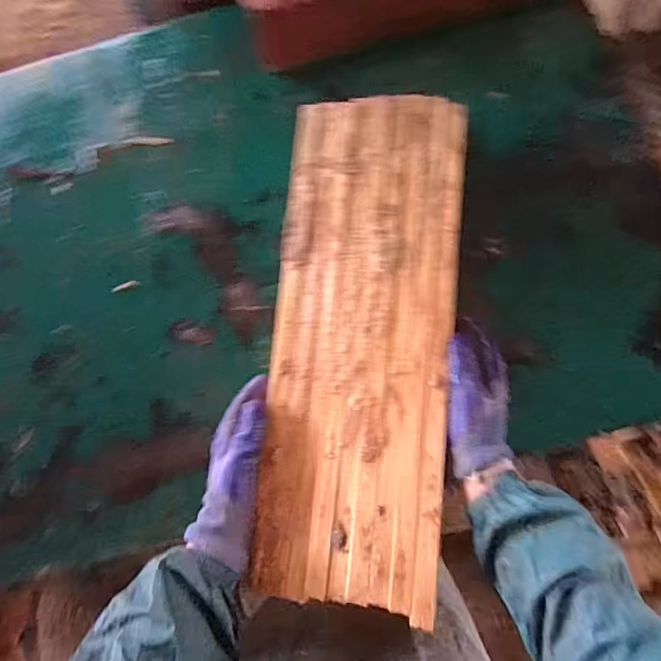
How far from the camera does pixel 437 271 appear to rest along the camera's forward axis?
1.564 ft

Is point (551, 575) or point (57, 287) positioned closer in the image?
point (551, 575)

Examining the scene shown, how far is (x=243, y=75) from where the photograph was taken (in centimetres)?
63.1

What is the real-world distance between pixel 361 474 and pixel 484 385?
140 millimetres

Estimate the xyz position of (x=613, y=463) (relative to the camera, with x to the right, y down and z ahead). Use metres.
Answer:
(0.589, 0.276, 1.005)

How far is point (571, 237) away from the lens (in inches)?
22.10

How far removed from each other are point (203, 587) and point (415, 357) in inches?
10.58

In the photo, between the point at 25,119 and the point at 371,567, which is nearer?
the point at 371,567

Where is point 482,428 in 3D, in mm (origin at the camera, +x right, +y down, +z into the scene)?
(136, 88, 432)

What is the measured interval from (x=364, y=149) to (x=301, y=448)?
0.32m

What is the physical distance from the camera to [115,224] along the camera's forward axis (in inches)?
24.93

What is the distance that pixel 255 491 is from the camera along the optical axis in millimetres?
456

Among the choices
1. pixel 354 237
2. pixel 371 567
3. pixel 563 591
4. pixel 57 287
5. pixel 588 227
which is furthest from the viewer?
pixel 57 287

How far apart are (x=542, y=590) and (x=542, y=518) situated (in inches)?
2.00

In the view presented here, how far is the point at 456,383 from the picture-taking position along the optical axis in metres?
0.44

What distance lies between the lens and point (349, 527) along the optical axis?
0.44 metres

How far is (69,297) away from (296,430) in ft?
1.19

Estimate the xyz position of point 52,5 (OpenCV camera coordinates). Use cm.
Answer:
(-91.1, -106.4, 158.2)

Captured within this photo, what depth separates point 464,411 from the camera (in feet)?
1.41

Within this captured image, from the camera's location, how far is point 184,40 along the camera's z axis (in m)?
0.64

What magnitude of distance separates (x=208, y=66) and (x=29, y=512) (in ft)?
1.99

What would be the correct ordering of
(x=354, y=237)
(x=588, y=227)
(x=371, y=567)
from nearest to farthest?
(x=371, y=567)
(x=354, y=237)
(x=588, y=227)

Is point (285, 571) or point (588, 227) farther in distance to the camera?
point (588, 227)
